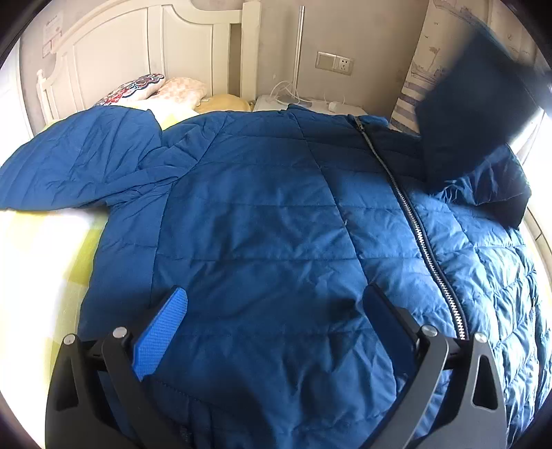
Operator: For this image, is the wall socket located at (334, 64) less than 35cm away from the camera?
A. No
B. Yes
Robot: A
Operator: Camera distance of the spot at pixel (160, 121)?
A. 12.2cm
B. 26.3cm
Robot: B
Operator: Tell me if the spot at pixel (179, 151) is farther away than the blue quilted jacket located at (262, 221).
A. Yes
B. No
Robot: A
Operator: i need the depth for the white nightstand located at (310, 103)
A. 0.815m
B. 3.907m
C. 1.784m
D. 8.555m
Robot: A
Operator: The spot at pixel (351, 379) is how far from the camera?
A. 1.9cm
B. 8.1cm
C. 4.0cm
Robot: B
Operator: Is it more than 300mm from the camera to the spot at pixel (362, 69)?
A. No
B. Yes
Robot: B
